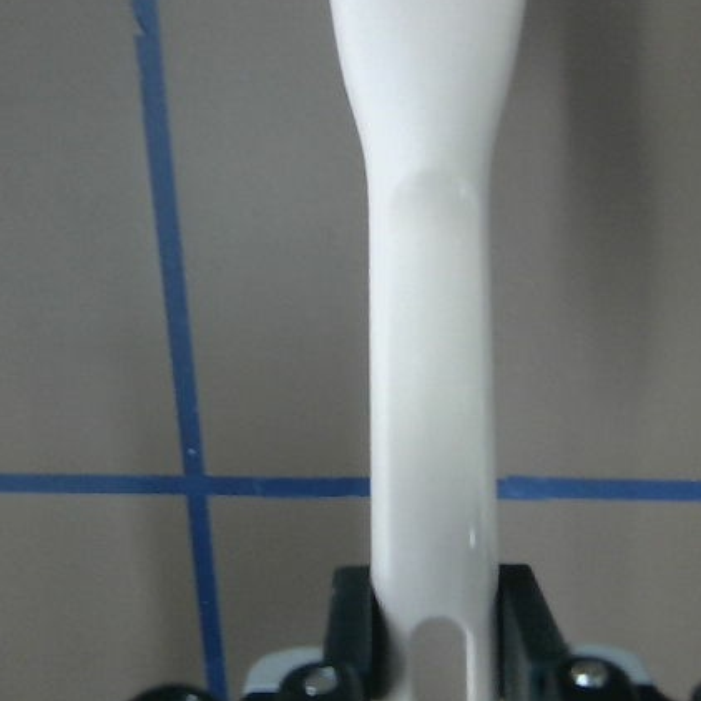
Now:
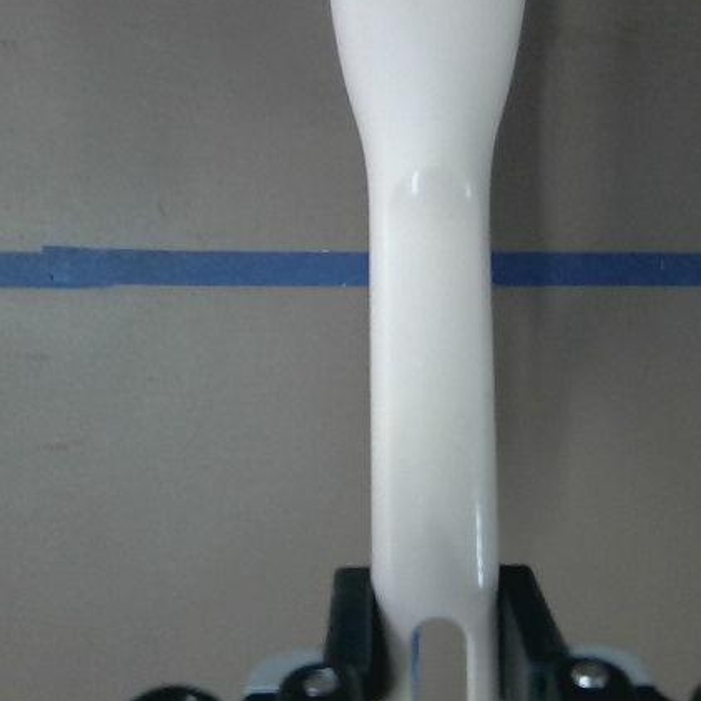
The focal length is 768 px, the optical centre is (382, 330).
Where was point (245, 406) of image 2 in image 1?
[637, 575]
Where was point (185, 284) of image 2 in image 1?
[605, 500]
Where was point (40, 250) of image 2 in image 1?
[513, 479]
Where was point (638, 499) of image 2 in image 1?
out of view
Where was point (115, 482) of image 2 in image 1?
hidden
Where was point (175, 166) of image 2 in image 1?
[605, 431]
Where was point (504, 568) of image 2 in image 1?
on the gripper
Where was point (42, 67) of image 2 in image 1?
[526, 375]
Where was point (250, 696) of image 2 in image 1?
on the gripper
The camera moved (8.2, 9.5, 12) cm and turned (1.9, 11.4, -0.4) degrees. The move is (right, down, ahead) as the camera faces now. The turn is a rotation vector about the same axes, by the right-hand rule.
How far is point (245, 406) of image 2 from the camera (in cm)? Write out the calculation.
In image 1: (637, 575)
Lens distortion: small
Without the rotation = (637, 575) rotated by (-1.9, -11.4, 0.4) degrees = (476, 593)
Disparity in x = 476 - 245 = 231 px
Pixels from centre = 476 - 382 = 94 px
Depth = (focal length * move right - pixels from centre * move ahead) / disparity = (768 * 8.2 - 94 * 12) / 231 = (6297.6 - 1128) / 231 = 5169.6 / 231 = 22.4 cm
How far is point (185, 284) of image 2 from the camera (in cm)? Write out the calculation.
In image 1: (605, 500)
Lens distortion: small
Without the rotation = (605, 500) rotated by (-1.9, -11.4, 0.4) degrees = (446, 521)
Disparity in x = 446 - 185 = 261 px
Pixels from centre = 446 - 382 = 64 px
Depth = (focal length * move right - pixels from centre * move ahead) / disparity = (768 * 8.2 - 64 * 12) / 261 = (6297.6 - 768) / 261 = 5529.6 / 261 = 21.2 cm
